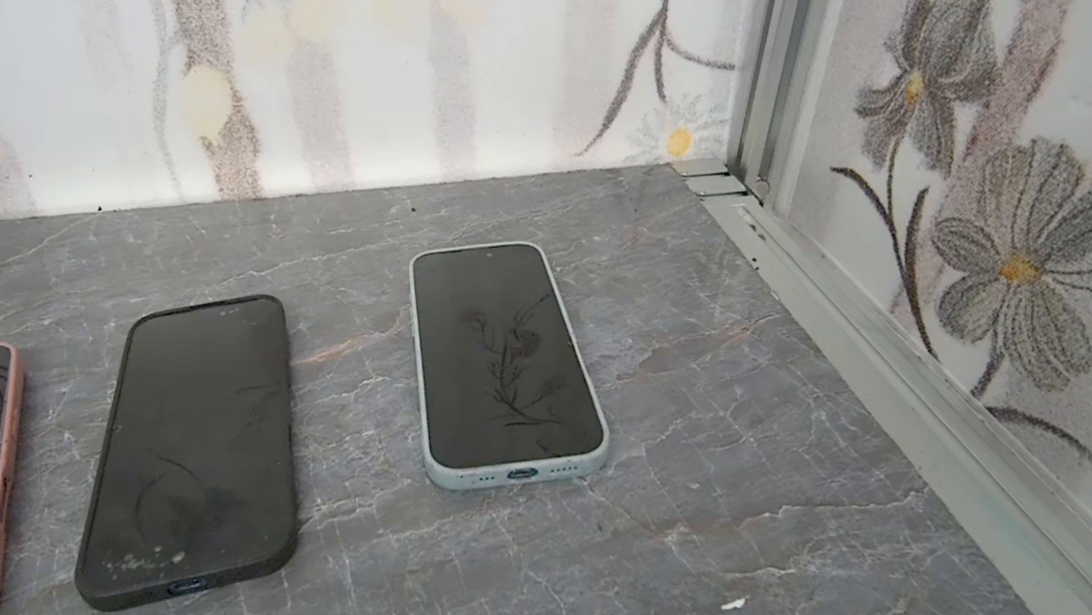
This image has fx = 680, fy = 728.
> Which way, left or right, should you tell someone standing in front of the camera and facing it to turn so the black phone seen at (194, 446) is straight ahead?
right
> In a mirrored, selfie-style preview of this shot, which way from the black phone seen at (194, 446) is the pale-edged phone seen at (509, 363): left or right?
left
